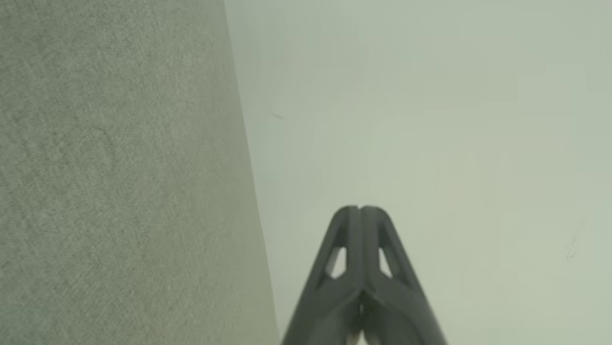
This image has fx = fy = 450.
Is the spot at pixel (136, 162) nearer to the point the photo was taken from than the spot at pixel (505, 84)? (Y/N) Y
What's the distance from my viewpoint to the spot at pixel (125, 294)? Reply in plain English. The camera sees the spot at pixel (125, 294) at a depth of 236 millimetres.
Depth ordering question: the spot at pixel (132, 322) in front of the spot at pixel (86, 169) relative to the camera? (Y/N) N
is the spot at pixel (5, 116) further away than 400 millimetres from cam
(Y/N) N
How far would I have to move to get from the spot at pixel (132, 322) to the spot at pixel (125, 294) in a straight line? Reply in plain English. The distance separating the spot at pixel (132, 322) and the spot at pixel (125, 294) is roughly 19 millimetres.
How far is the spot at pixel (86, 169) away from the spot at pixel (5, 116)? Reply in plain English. The Euclidean distance from the spot at pixel (86, 169) to the spot at pixel (5, 116) measures 47 millimetres.
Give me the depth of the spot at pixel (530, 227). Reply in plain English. The distance from the camera to the spot at pixel (530, 227) comes out to 527 millimetres.
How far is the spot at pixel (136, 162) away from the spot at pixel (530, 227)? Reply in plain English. The 3D distance between the spot at pixel (136, 162) and the spot at pixel (530, 227) comes to 469 millimetres.
